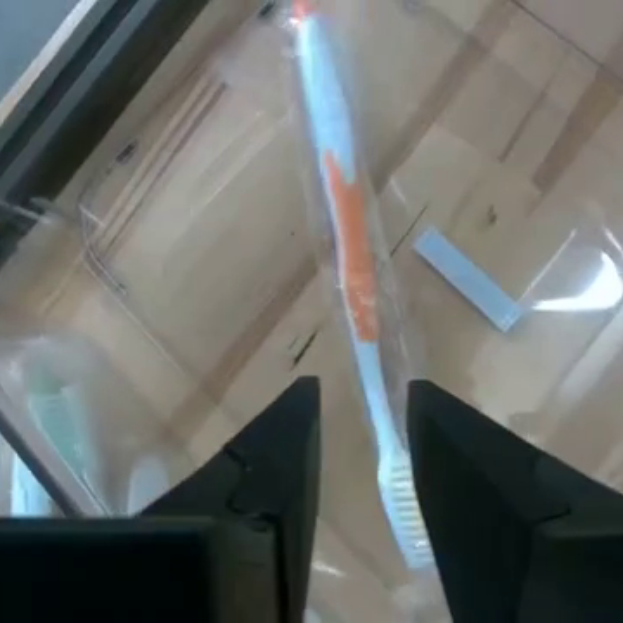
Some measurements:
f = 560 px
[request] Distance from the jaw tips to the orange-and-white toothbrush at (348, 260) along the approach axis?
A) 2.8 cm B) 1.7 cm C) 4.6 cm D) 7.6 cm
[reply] D
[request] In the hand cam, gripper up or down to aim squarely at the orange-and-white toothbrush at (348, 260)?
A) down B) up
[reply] B
